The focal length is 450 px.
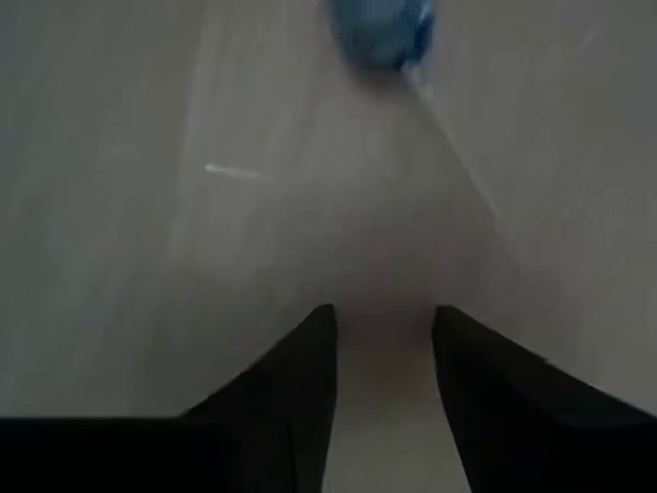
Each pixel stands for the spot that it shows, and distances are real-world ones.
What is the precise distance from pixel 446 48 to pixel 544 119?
1.15 inches

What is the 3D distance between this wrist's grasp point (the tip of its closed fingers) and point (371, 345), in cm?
0.7

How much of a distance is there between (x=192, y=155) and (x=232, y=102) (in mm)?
16

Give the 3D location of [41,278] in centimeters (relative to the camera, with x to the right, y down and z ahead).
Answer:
(-7.0, 0.8, 11.1)

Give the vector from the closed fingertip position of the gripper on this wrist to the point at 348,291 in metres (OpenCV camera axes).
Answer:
(-0.010, -0.008, 0.000)

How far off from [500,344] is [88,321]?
0.096 metres

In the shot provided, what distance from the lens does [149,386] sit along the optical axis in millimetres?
111

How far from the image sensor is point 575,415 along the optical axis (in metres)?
0.056

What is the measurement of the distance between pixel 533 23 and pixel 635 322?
0.255 ft

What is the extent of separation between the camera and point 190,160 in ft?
0.357

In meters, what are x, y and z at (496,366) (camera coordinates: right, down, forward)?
(0.028, 0.020, 0.072)

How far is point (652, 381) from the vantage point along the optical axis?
107mm

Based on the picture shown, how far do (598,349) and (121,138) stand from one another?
12.8 centimetres

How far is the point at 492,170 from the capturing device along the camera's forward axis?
10.7 cm

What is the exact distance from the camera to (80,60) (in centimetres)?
10.9

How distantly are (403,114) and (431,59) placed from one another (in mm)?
15

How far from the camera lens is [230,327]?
110 millimetres

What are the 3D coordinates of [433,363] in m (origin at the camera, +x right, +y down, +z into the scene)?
(0.026, 0.029, 0.109)

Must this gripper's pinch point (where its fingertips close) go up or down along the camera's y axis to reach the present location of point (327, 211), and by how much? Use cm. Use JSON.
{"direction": "up", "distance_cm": 2.8}

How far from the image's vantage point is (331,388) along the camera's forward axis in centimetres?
9.4

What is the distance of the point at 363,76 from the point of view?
0.107 meters

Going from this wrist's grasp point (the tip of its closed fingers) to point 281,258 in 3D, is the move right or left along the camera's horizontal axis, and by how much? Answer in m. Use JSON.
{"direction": "left", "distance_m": 0.026}
